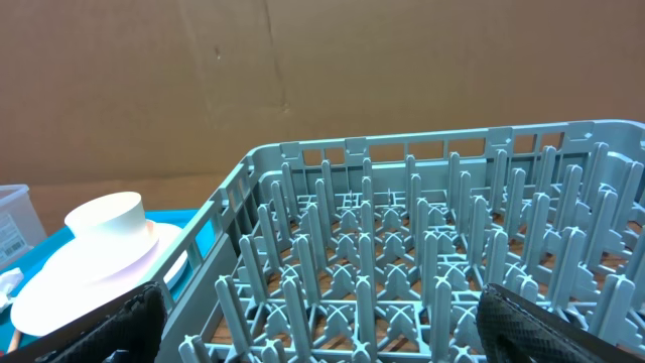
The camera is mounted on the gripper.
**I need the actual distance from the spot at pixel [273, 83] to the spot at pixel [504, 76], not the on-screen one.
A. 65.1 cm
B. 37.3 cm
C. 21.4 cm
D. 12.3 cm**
B

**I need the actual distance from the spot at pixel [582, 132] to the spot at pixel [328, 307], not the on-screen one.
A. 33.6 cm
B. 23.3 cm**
A

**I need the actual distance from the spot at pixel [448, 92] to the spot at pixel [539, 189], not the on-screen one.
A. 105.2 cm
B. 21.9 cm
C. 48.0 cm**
B

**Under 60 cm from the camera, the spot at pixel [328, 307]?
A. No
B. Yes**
B

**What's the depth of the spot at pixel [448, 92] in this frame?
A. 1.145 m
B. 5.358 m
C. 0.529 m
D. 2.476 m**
C

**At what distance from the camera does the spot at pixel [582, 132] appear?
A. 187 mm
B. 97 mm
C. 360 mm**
C

